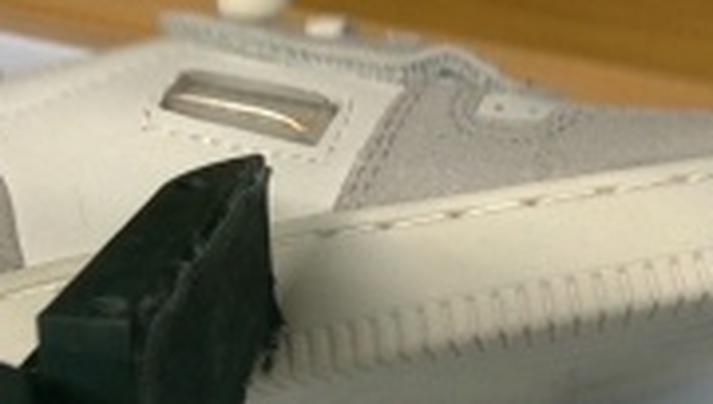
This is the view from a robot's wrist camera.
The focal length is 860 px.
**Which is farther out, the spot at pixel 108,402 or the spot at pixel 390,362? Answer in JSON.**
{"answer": "spot at pixel 390,362"}

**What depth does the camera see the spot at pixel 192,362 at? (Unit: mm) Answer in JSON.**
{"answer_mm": 78}

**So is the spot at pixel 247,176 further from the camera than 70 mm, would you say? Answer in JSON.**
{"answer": true}

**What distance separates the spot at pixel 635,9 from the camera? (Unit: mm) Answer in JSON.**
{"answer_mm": 220}

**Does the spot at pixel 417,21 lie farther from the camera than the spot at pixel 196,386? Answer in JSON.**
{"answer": true}

